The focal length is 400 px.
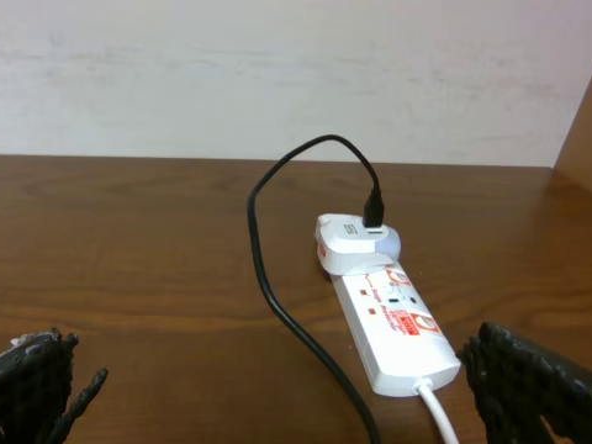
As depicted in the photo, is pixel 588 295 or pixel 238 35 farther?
pixel 238 35

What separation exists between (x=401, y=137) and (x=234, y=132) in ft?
0.855

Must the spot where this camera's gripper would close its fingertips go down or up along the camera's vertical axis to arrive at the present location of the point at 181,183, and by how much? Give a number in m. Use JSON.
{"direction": "up", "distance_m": 0.087}

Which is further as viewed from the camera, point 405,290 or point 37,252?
point 37,252

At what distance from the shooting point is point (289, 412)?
26.5cm

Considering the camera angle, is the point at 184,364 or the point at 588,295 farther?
the point at 588,295

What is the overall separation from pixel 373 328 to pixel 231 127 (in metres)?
0.390

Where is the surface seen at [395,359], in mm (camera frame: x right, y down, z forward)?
(68, 95, 284)

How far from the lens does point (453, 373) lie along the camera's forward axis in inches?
11.38

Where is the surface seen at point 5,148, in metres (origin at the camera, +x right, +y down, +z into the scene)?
(-0.425, -0.108, 0.546)

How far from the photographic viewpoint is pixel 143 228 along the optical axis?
0.427 m

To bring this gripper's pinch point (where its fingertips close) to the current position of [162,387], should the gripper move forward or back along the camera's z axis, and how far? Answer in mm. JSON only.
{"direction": "forward", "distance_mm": 173}

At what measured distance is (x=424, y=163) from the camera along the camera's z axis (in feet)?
2.214

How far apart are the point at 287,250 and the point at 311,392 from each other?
0.168m

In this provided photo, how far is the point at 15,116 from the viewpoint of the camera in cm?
52.6

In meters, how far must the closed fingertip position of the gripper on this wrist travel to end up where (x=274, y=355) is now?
0.219

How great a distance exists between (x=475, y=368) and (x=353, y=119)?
55.6 cm

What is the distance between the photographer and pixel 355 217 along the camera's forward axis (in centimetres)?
37.1

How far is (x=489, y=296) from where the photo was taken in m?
0.396

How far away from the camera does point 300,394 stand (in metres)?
0.278

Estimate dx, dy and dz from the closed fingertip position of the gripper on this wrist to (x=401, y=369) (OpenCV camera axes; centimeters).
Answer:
(8.0, 6.6, 18.4)

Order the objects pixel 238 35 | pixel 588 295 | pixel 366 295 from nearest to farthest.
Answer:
pixel 366 295
pixel 588 295
pixel 238 35

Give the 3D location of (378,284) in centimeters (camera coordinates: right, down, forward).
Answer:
(6.8, 5.3, 34.7)

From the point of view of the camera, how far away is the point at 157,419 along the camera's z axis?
0.812ft

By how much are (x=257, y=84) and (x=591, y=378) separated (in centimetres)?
55.1

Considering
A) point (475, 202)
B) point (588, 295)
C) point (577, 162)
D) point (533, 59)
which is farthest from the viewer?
point (577, 162)

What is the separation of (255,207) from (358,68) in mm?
257
